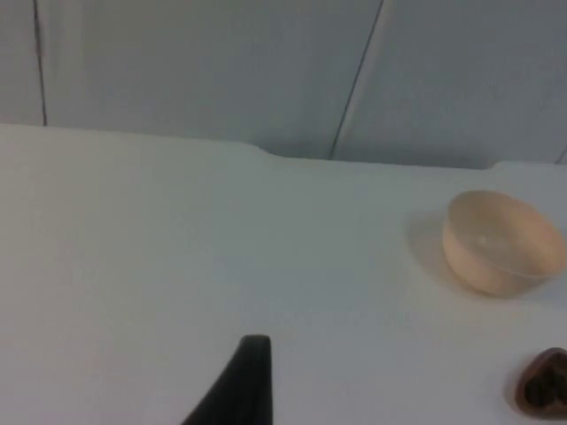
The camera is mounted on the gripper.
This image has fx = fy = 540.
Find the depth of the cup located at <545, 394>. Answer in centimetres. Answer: 54.8
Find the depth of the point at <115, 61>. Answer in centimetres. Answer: 65.4
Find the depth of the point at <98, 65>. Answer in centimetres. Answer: 65.3
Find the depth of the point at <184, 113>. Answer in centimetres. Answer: 72.4
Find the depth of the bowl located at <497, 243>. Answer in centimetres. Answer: 70.0
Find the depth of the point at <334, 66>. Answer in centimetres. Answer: 71.1
